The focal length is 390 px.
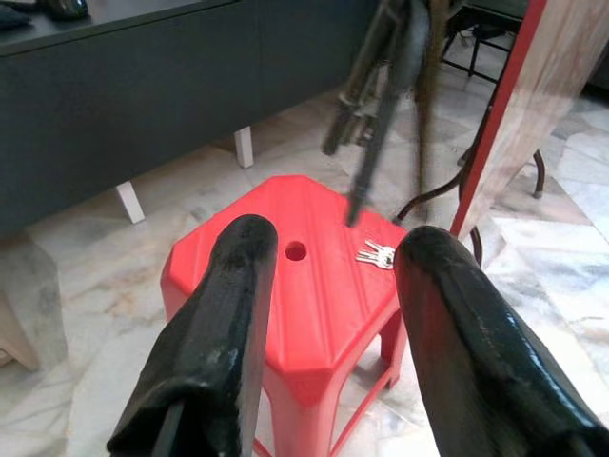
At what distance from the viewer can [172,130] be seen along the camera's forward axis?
941 millimetres

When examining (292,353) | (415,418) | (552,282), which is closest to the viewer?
(292,353)

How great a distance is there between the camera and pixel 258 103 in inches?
42.89

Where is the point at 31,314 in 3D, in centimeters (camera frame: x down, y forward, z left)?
(20.8, 92.6, 66.4)

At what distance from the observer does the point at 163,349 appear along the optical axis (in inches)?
2.40

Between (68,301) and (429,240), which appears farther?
(68,301)

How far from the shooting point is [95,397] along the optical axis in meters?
0.803

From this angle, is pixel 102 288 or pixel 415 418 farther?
pixel 102 288

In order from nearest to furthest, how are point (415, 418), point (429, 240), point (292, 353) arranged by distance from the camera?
point (429, 240) < point (292, 353) < point (415, 418)

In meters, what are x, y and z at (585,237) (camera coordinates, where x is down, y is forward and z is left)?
(0.027, 1.158, -0.839)

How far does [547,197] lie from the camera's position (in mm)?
1281

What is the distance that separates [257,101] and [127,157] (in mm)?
384

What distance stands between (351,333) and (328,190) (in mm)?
243

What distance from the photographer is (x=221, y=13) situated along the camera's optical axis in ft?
2.839

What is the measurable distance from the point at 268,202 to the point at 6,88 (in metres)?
0.512

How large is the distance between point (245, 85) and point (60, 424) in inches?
34.34

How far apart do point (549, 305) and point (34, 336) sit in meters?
1.256

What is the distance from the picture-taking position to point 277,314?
43.8 cm

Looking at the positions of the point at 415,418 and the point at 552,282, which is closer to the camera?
the point at 415,418

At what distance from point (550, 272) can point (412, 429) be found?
2.002ft

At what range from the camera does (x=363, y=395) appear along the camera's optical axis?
0.814m

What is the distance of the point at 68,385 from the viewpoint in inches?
32.21

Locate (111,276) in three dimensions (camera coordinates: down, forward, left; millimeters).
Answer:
(126, 1008, 512)
